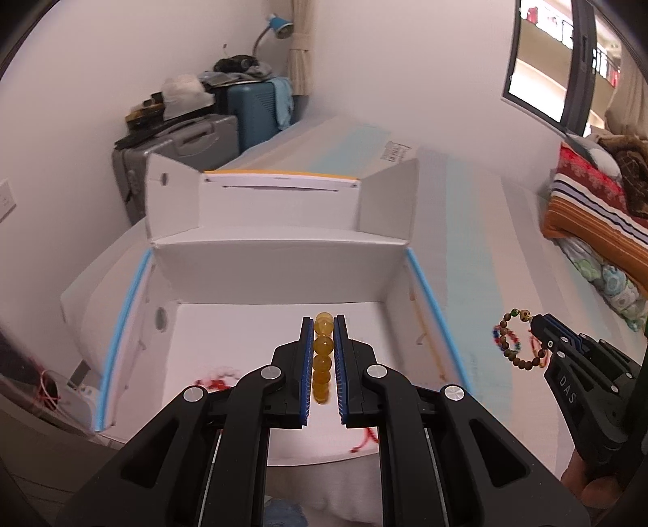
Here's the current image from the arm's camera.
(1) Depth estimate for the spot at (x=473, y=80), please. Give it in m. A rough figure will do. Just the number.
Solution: 0.75
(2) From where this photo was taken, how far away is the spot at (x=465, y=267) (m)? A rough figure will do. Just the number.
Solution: 0.49
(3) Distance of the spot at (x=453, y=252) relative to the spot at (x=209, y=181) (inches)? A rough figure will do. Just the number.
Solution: 22
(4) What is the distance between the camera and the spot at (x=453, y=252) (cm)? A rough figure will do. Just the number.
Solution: 53
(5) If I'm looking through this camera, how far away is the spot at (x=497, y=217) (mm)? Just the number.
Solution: 709
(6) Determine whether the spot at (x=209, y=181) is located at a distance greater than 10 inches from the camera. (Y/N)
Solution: Y
